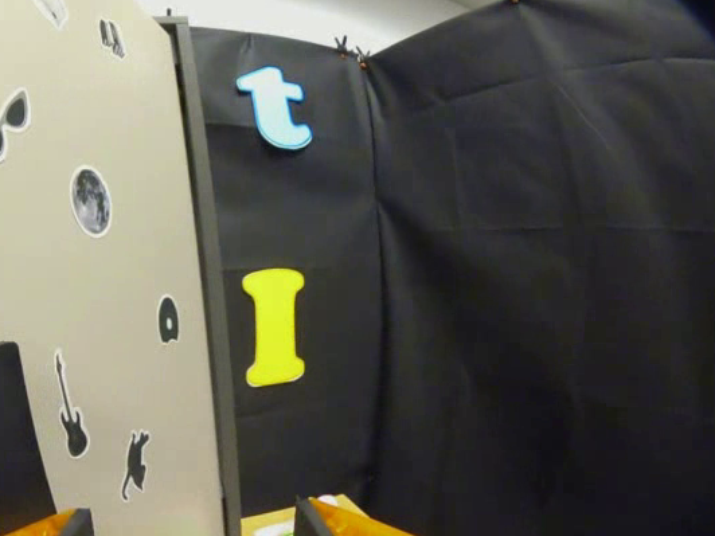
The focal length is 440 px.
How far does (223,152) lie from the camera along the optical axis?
105.4 centimetres

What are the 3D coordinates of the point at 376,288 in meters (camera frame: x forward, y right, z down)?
(1.303, 0.059, 0.065)

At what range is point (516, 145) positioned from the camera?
38.41 inches

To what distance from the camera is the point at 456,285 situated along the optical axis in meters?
1.144

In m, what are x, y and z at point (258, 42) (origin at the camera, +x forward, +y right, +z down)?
(1.151, -0.216, -0.784)

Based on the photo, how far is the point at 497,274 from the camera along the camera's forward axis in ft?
3.430

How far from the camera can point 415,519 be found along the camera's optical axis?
1.151 metres

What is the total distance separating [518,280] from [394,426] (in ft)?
1.973

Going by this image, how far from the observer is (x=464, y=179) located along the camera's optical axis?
3.654 feet

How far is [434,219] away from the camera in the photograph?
1196 mm

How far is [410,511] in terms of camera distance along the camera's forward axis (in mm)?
1172

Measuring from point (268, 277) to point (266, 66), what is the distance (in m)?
0.710

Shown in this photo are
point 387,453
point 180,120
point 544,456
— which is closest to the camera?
point 180,120

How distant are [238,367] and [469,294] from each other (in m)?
0.627

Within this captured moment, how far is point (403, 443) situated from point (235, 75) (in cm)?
128.0

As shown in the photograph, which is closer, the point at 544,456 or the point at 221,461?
the point at 221,461

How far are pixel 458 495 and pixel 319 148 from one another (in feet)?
3.824

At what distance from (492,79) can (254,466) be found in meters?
1.318

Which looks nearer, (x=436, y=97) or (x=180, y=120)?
(x=180, y=120)

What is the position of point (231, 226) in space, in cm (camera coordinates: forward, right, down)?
(105.6, -30.4, -12.1)

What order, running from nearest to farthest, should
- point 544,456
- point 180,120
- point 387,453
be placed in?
point 180,120 → point 544,456 → point 387,453

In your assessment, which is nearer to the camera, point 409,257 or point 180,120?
point 180,120

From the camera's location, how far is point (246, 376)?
1.056m
